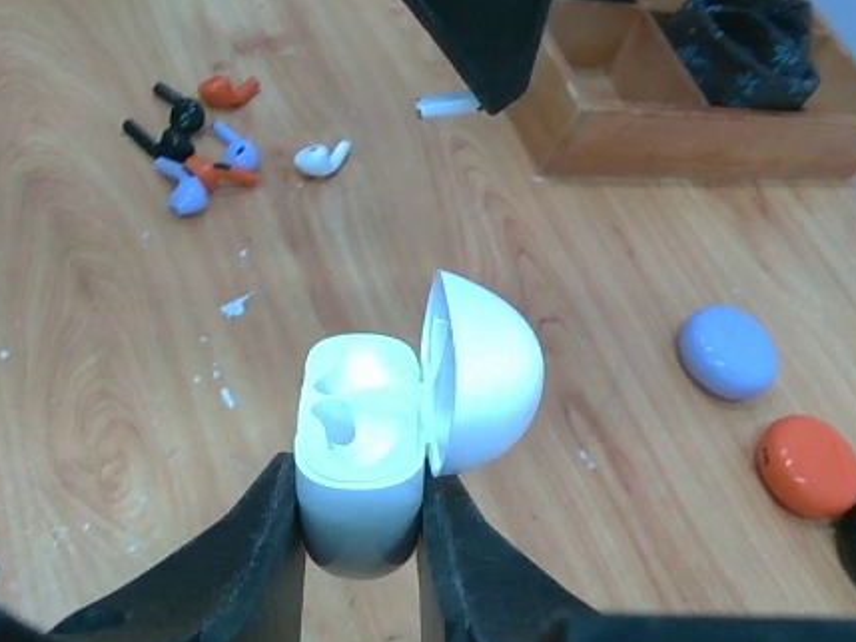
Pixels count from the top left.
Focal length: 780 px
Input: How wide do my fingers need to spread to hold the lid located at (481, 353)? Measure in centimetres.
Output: 2.0cm
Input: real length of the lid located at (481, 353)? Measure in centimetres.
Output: 2.9cm
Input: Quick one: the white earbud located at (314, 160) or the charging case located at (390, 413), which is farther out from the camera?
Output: the white earbud
